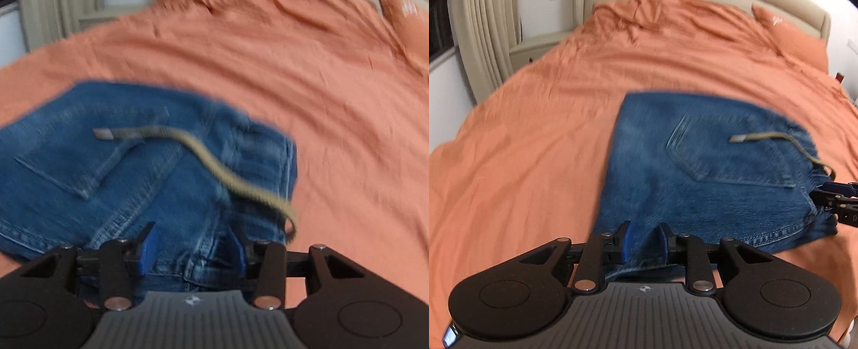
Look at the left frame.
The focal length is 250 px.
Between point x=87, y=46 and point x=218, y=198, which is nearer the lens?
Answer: point x=218, y=198
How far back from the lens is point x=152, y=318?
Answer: 2.0 inches
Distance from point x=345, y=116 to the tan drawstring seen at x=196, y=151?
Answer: 9.8 inches
